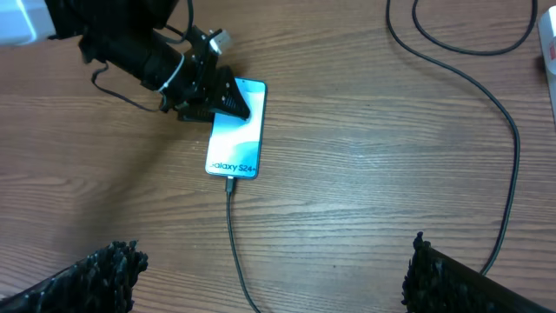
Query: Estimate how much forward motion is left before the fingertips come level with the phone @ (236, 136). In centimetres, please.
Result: Around 33.3 centimetres to go.
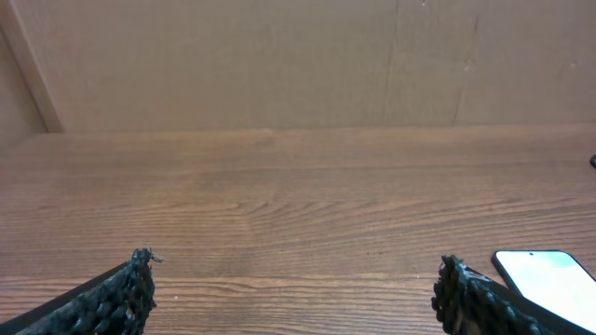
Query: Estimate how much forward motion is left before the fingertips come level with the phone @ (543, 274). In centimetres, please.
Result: Around 14.3 centimetres to go.
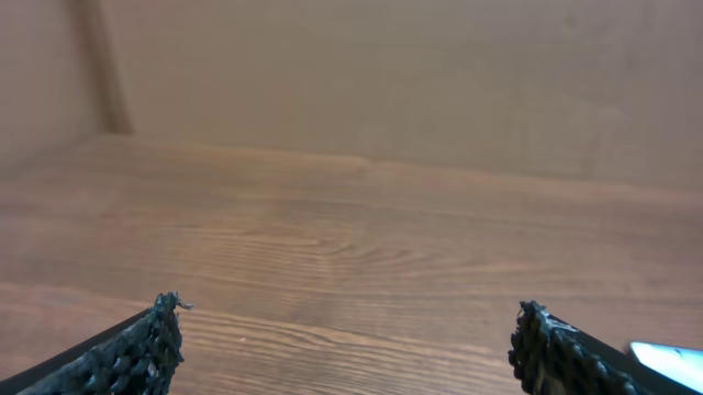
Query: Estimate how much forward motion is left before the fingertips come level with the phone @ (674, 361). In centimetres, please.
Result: Around 12.7 centimetres to go.
